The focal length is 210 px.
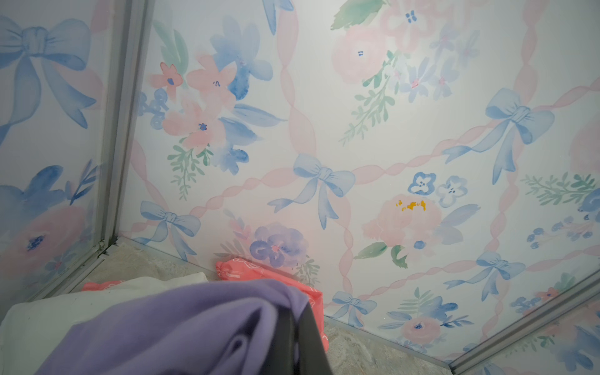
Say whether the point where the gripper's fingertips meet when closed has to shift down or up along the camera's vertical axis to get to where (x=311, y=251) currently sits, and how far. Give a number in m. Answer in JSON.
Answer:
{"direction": "down", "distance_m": 0.098}

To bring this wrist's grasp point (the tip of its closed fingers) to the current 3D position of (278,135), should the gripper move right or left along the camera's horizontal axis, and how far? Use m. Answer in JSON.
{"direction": "left", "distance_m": 0.034}

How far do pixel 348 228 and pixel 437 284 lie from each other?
1.108ft

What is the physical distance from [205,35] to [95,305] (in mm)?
461

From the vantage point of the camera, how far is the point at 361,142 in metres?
0.439

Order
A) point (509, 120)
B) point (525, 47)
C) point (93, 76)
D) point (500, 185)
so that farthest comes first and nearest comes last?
point (500, 185) > point (509, 120) > point (525, 47) > point (93, 76)

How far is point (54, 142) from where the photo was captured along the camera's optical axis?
31.4 centimetres

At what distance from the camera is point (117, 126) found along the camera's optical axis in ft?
1.318

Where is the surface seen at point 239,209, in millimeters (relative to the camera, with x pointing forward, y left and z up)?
(507, 136, -40)

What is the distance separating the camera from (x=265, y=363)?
60mm

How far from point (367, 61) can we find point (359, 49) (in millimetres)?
24

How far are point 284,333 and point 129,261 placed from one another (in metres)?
0.572

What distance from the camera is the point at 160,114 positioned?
16.32 inches

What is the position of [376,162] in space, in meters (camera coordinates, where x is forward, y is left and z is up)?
(0.456, -0.176, 0.061)

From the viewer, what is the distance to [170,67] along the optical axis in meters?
0.379

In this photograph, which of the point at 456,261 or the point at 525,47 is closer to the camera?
the point at 525,47

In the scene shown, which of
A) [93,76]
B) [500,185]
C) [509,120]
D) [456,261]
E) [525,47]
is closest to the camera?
[93,76]

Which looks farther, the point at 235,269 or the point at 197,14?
the point at 235,269

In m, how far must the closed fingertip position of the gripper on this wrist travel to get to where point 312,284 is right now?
0.561

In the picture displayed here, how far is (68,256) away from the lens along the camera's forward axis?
0.446 meters

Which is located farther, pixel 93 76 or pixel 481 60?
pixel 481 60

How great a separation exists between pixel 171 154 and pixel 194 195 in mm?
96

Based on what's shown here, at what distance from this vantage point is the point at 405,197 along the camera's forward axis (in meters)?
0.494

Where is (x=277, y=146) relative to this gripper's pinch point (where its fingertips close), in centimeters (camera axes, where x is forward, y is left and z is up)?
(34.8, 3.8, 14.0)

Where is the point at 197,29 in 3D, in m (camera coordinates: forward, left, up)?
(0.355, 0.167, 0.258)

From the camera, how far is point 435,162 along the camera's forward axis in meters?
0.456

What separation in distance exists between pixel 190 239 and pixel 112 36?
1.339 feet
